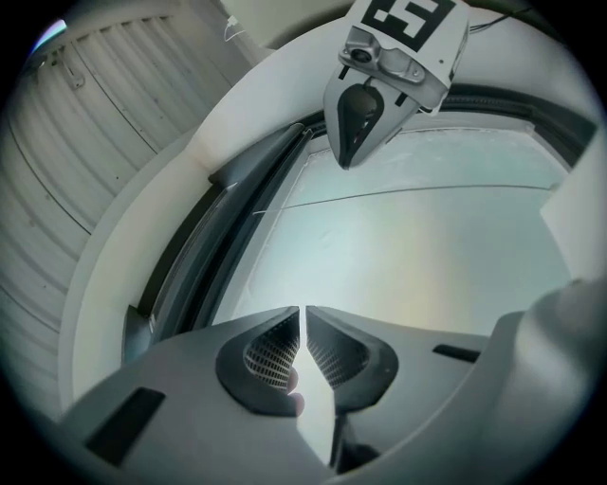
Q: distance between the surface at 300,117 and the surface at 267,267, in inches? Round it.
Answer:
21 in.
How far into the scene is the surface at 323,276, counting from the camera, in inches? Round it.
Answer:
8 in.
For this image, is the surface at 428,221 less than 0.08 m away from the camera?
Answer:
No.
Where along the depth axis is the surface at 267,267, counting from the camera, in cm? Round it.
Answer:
25 cm.
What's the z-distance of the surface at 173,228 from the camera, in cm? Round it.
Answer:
64 cm.
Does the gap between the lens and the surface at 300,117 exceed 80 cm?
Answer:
No.
